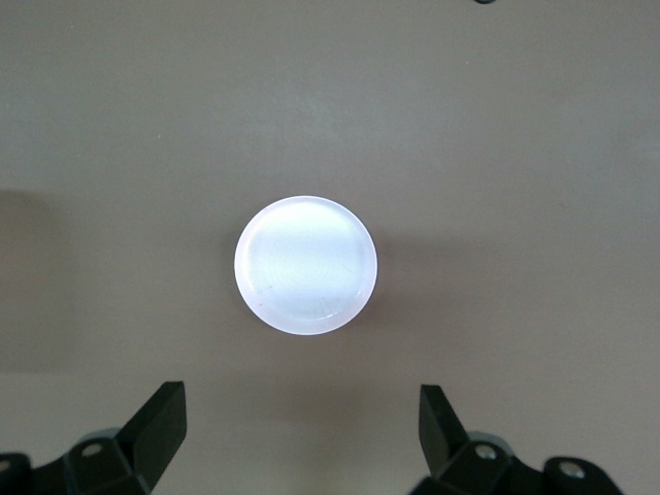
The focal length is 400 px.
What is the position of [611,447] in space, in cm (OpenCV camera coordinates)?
(40.6, 28.9, 57.6)

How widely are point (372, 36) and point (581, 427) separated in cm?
61.0

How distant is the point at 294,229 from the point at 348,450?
0.334 meters

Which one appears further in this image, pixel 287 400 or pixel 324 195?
pixel 287 400

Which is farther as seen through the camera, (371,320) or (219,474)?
(219,474)

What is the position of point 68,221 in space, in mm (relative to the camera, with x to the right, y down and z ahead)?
(-352, -37, 527)

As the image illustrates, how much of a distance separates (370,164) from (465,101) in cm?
14.1

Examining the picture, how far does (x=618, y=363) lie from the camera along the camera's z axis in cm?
55.6

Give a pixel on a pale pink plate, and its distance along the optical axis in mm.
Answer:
(305, 264), 533 mm

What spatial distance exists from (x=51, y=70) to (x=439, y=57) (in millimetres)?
484

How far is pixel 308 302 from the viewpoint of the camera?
1.777ft

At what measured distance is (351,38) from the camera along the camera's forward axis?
48.5cm

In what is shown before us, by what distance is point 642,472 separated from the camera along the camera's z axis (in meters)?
0.583

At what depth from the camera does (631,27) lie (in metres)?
0.480

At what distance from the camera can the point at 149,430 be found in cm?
11.9

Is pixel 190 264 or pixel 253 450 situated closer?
pixel 190 264

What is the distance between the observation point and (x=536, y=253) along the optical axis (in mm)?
530

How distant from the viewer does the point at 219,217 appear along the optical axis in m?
0.525
